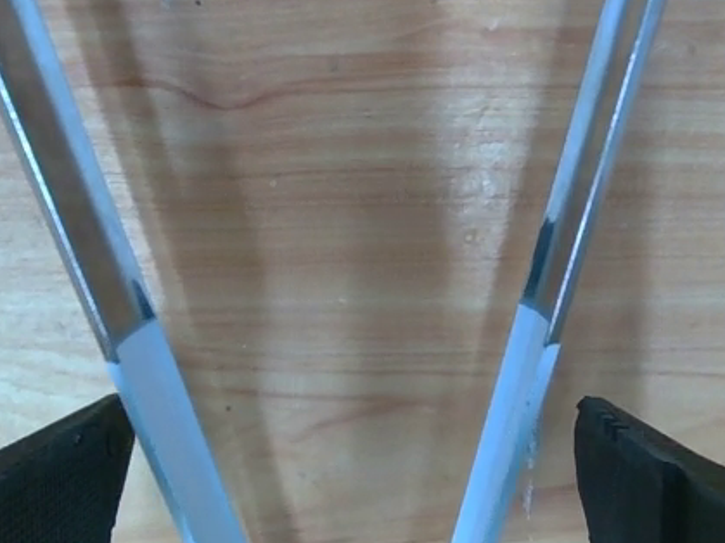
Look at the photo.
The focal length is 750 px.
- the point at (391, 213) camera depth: 14.3 centimeters.
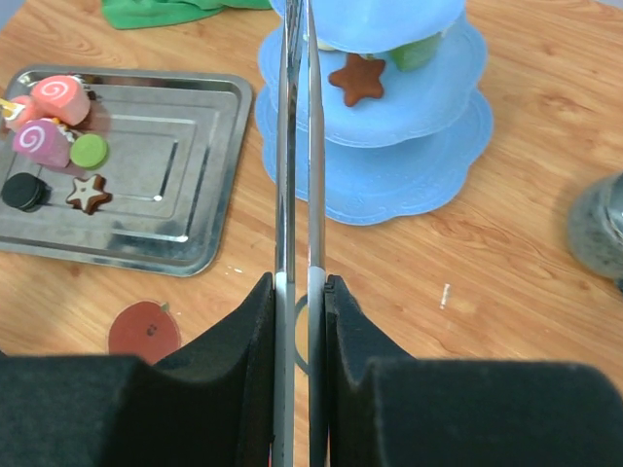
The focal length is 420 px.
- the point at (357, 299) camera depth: 43.3 centimeters.
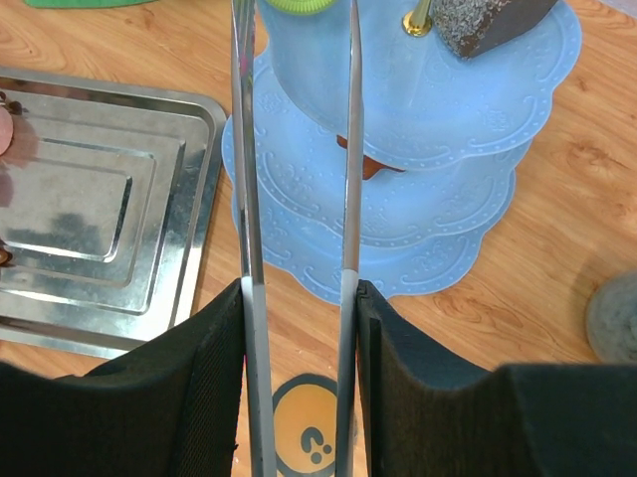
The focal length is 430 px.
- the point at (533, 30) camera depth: 20.8 centimeters.
